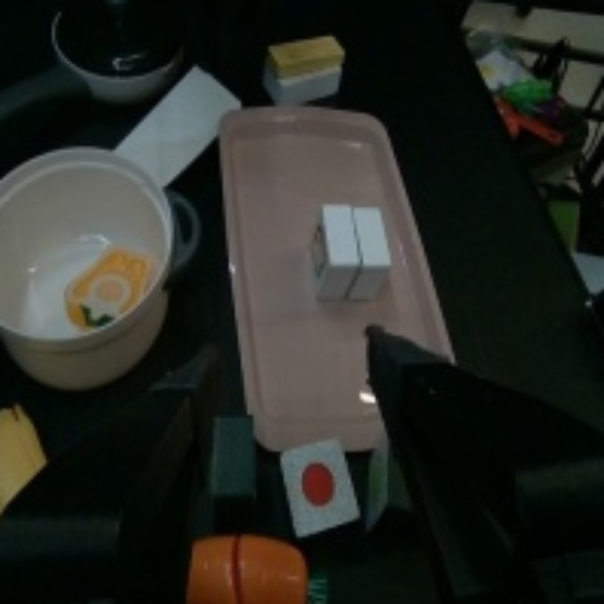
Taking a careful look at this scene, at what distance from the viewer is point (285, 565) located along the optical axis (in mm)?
240

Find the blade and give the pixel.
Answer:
(184, 126)

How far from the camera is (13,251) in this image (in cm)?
31.4

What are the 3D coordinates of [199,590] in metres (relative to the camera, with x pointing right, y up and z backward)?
(-0.050, -0.106, -0.235)

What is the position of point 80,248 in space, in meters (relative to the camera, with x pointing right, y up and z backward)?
(-0.162, 0.029, -0.344)

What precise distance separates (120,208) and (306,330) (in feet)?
0.49

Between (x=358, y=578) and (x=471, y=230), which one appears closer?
(x=358, y=578)

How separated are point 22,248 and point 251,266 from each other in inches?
6.39

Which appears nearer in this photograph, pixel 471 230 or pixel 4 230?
pixel 4 230

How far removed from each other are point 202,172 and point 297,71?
0.13 m

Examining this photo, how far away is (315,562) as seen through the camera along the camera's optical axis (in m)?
0.28

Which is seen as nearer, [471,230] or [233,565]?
[233,565]

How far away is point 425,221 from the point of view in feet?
1.43

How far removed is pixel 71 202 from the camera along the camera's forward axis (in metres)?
0.34

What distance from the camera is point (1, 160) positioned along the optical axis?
1.282 feet

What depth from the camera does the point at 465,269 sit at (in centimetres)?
41.4

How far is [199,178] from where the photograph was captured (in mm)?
414

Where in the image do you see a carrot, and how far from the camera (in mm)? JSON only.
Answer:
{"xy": [257, 584], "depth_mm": 233}

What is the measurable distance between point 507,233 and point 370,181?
0.433ft
